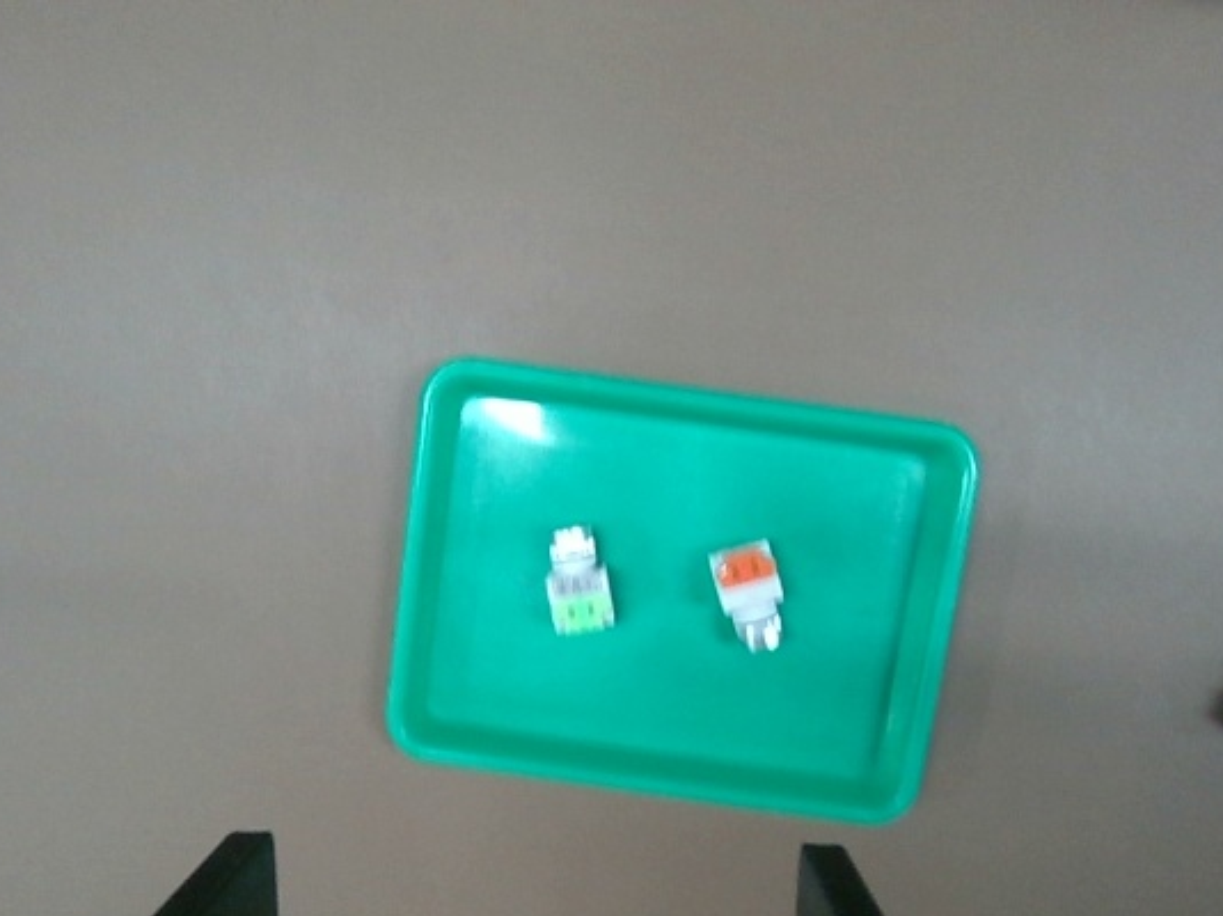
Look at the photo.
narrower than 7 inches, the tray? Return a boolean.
false
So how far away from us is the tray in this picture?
22.8 inches
